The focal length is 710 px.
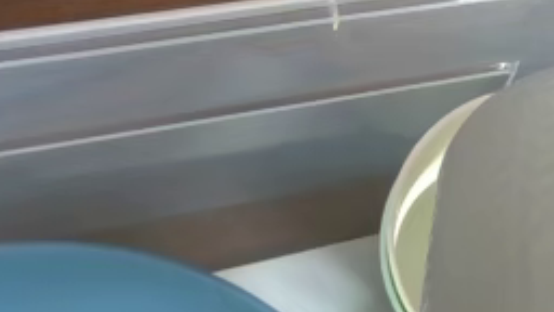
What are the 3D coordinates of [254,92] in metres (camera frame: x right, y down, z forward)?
(-0.005, -0.016, 0.181)

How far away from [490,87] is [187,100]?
0.290 ft

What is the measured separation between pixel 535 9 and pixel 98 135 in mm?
114

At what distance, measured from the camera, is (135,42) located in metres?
0.152

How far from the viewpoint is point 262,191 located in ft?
0.863

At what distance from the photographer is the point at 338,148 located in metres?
0.232

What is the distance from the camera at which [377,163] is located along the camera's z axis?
0.839 feet

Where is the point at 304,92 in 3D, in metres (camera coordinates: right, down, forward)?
(0.008, -0.017, 0.186)

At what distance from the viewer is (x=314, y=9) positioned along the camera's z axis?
15.4 centimetres

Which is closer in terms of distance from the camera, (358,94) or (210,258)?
(358,94)

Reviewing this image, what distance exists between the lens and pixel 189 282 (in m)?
0.203

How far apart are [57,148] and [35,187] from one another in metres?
0.032

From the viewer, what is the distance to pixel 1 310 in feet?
0.695

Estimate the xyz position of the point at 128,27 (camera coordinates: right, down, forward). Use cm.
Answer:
(-2.9, -2.6, 15.3)

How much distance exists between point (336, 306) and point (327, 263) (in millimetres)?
17

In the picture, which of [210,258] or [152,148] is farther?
[210,258]

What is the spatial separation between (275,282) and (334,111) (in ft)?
0.298

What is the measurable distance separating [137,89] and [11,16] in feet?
0.508

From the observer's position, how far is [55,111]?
0.566ft

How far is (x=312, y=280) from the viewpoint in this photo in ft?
0.879
